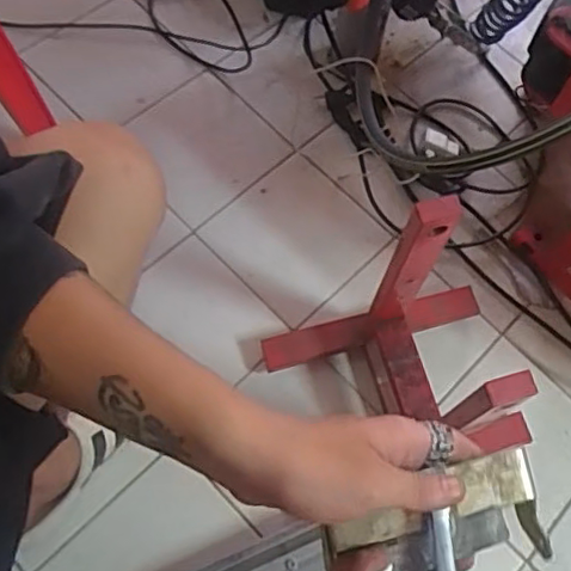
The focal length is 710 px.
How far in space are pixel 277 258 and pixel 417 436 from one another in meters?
0.66

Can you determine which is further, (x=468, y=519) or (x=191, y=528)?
(x=191, y=528)

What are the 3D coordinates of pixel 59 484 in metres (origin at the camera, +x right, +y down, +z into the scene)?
(-0.239, 0.211, 0.830)

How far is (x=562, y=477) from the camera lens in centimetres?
91.4

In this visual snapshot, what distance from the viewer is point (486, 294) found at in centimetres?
100.7

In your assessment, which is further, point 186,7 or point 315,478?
point 186,7

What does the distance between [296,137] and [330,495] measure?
2.829 feet

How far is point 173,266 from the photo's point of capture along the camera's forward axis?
1038mm

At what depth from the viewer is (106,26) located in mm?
1216

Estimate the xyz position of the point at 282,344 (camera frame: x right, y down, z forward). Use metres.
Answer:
(-0.001, 0.076, 0.960)

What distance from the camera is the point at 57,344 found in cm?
39.2

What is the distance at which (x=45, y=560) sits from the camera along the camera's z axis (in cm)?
88.2

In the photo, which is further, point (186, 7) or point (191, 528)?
point (186, 7)

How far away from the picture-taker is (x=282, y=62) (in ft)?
3.88

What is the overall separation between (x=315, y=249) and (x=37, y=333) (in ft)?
2.24

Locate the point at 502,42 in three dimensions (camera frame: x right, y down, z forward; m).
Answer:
(0.374, -0.421, 1.169)

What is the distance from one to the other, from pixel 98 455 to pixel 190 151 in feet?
1.58

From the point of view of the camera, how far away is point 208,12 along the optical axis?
122.3cm

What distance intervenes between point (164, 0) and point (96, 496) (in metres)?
0.83

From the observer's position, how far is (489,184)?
1.08 m

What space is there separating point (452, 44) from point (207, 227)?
0.55m

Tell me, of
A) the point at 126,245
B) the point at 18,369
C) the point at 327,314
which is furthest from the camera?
the point at 327,314

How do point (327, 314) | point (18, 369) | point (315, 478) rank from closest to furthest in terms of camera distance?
1. point (315, 478)
2. point (18, 369)
3. point (327, 314)
